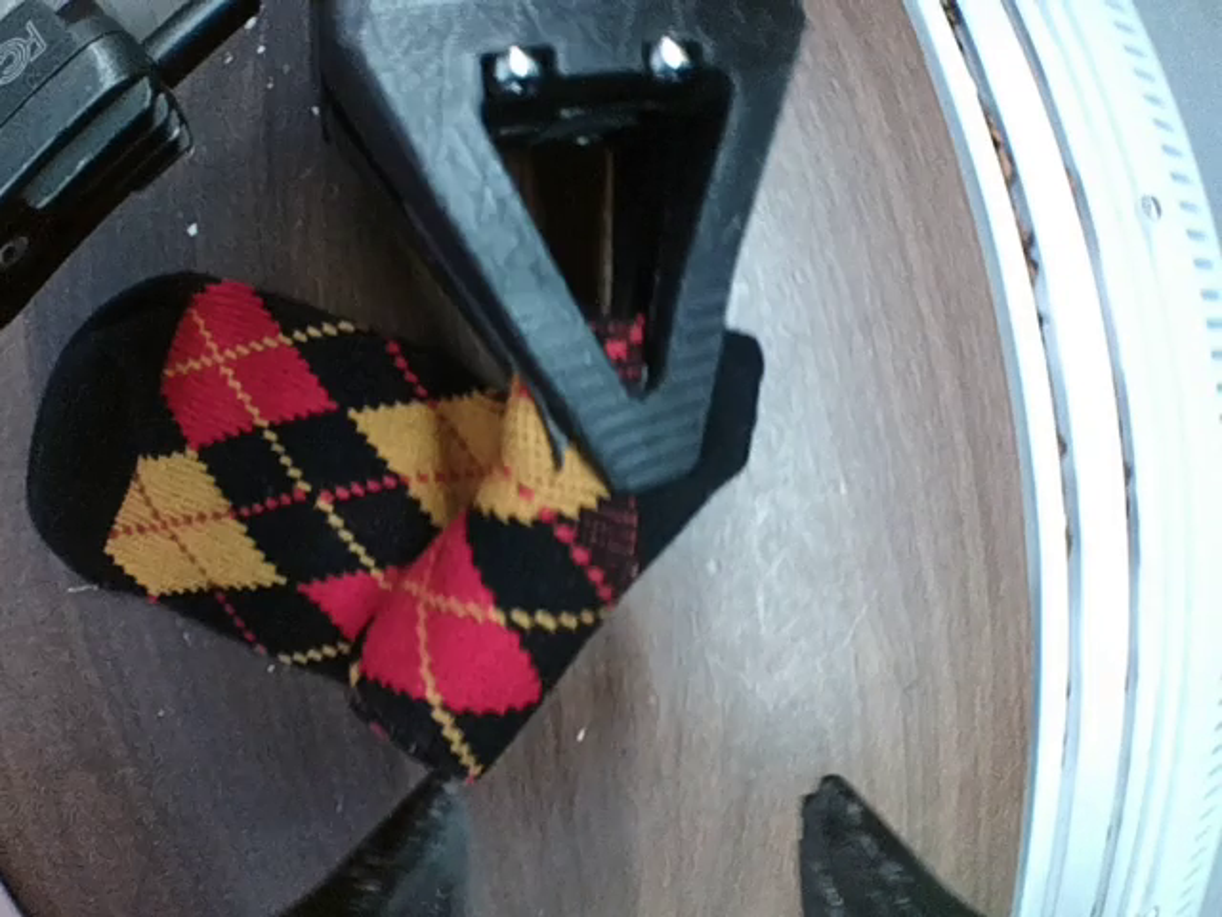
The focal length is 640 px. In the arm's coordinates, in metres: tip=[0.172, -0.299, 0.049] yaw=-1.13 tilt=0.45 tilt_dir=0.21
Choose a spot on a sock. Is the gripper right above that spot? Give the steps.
Sock: pixel (264, 467)
Where the gripper would land: (611, 716)
Offset right in the image: about -0.073 m
Offset up in the image: about 0.056 m
Image right, in the arm's axes = (cos(yaw), sin(yaw)) = (cos(-1.13), sin(-1.13)) = (0.427, -0.904)
Image up, in the arm's axes = (-sin(yaw), cos(yaw)) = (0.904, 0.427)
Move = offset right * image right + offset up * image up = -0.073 * (0.427, -0.904) + 0.056 * (0.904, 0.427) = (0.019, 0.090) m
New position = tip + move = (0.172, -0.299) + (0.019, 0.090) = (0.191, -0.209) m
Distance to move = sqrt(0.019^2 + 0.090^2) = 0.092 m
Lined up (within 0.02 m)? 0.092 >= 0.02, so no
